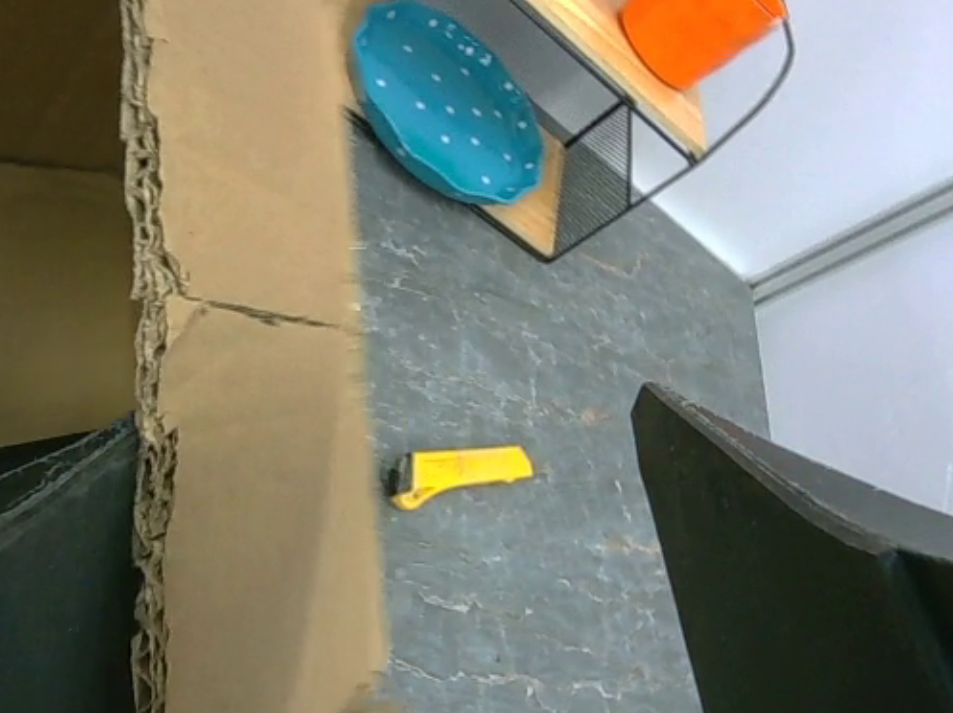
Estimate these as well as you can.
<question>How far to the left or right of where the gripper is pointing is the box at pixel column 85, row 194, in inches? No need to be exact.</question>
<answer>6 in to the left</answer>
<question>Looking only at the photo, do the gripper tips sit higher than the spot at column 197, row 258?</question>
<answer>no</answer>
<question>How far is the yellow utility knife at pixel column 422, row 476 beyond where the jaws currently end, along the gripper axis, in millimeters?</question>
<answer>128 mm</answer>
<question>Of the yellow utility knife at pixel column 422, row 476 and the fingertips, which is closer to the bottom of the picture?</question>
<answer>the yellow utility knife at pixel column 422, row 476</answer>
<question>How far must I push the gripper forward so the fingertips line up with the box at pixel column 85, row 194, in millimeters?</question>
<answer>168 mm</answer>
